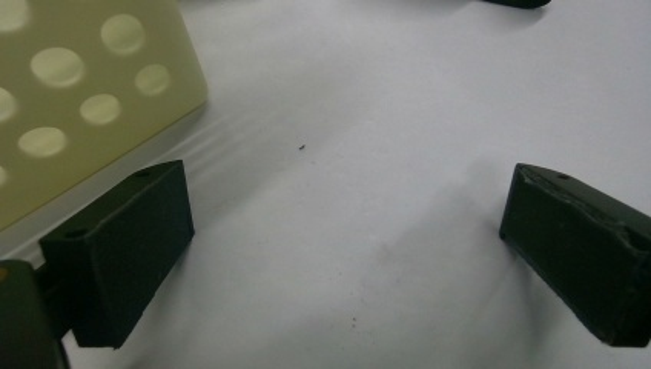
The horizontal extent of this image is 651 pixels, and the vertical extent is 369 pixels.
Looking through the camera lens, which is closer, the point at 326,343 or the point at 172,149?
the point at 326,343

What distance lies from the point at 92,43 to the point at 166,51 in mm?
18

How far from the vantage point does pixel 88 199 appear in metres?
0.10

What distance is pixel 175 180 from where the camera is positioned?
0.267 ft

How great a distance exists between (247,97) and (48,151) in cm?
5.9

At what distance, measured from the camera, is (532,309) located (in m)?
0.09

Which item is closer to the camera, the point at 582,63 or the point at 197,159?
the point at 197,159

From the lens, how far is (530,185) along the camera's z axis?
7.6cm

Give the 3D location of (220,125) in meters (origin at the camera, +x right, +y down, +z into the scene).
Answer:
(-0.035, -0.020, 0.111)

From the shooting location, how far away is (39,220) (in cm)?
9.8

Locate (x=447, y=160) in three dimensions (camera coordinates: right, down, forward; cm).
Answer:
(3.9, -0.8, 10.8)

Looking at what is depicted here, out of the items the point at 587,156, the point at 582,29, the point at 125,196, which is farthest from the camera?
the point at 582,29

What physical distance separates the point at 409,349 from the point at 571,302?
38 mm

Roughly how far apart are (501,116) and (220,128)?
3.81 inches

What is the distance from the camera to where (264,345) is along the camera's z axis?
0.08m

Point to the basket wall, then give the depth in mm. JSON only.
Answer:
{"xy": [85, 85], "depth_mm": 83}

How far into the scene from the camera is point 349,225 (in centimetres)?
9.8

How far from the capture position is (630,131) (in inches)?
4.54
